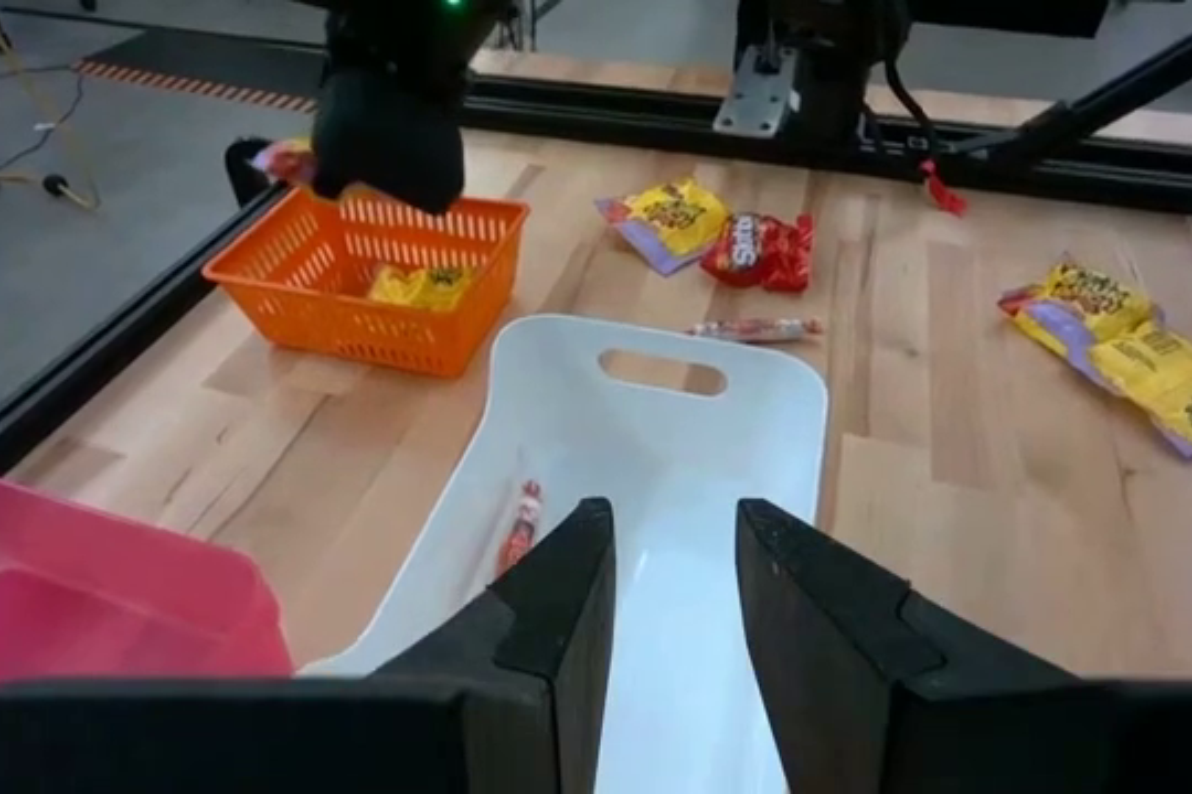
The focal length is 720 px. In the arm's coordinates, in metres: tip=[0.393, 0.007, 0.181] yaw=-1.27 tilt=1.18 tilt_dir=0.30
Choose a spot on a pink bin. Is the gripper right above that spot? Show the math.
Pink bin: at (54, 587)
Spot straight below the gripper: below the picture
Error right in the picture ≈ -0.256 m
Error up in the picture ≈ 0.106 m
Picture right, in the arm's axes = (cos(yaw), sin(yaw)) = (cos(-1.27), sin(-1.27)) = (0.296, -0.955)
Picture up, in the arm's axes = (-sin(yaw), cos(yaw)) = (0.955, 0.296)
Move = error right · picture right + error up · picture up = -0.256 · (0.296, -0.955) + 0.106 · (0.955, 0.296) = (0.025, 0.276) m
New position = tip + move = (0.393, 0.007) + (0.025, 0.276) = (0.418, 0.283) m
Length of the move = √(0.025² + 0.276²) = 0.277 m
Lined up (within 0.02 m)? 0.277 ≥ 0.02, so no
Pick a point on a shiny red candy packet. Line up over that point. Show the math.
Shiny red candy packet: at (760, 256)
Spot straight below the gripper: below the picture
Error right in the picture ≈ 0.083 m
Error up in the picture ≈ 0.327 m
Picture right, in the arm's axes = (cos(yaw), sin(yaw)) = (cos(-1.27), sin(-1.27)) = (0.296, -0.955)
Picture up, in the arm's axes = (-sin(yaw), cos(yaw)) = (0.955, 0.296)
Move = error right · picture right + error up · picture up = 0.083 · (0.296, -0.955) + 0.327 · (0.955, 0.296) = (0.337, 0.018) m
New position = tip + move = (0.393, 0.007) + (0.337, 0.018) = (0.730, 0.025) m
Length of the move = √(0.337² + 0.018²) = 0.337 m
Lined up before the move (within 0.02 m)? 0.337 ≥ 0.02, so no
